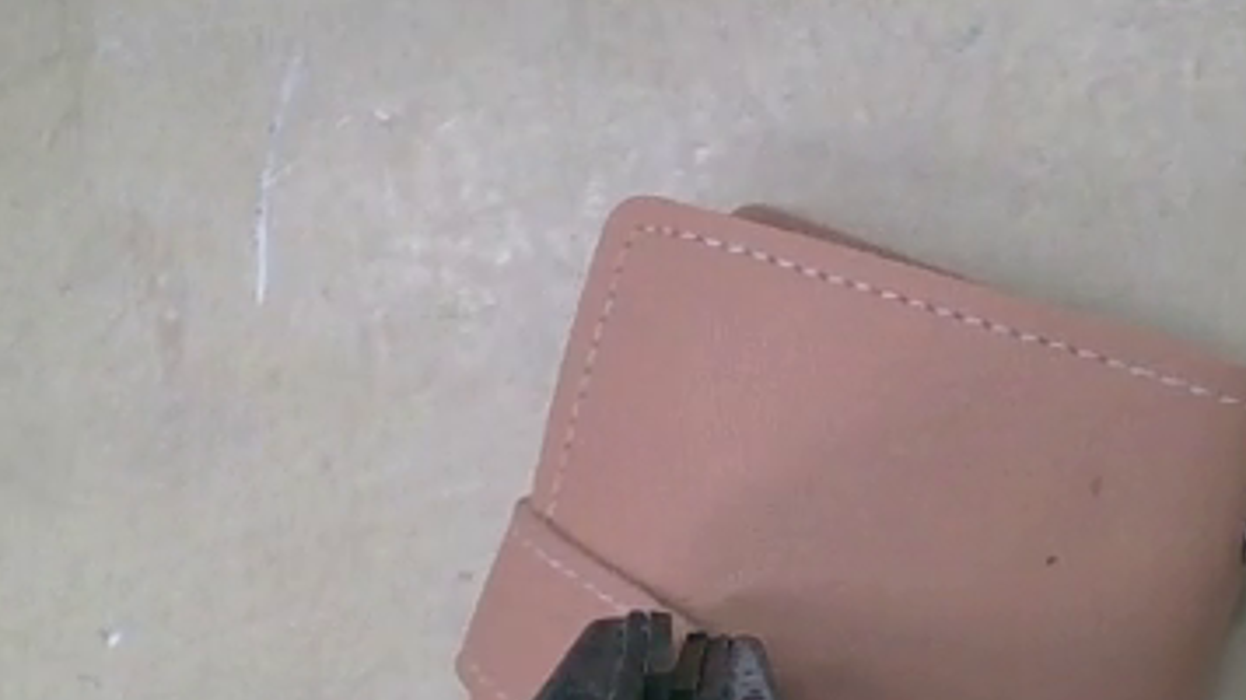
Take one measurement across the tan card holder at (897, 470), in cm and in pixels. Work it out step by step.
True size ≈ 7.6 cm
Opposite edges: (540, 465), (1210, 690)
Apparent size = √((1210 - 540)² + (690 - 465)²) = 707 px
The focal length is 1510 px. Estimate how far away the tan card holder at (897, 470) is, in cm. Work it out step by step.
Depth = focal length × true size / apparent size = 1510 × 7.6 / 707 = 16.2 cm
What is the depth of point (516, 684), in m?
0.167
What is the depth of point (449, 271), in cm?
20.4
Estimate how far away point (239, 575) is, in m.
0.210
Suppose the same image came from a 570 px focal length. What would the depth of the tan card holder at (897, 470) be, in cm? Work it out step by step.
Depth = focal length × true size / apparent size = 570 × 7.6 / 707 = 6.1 cm
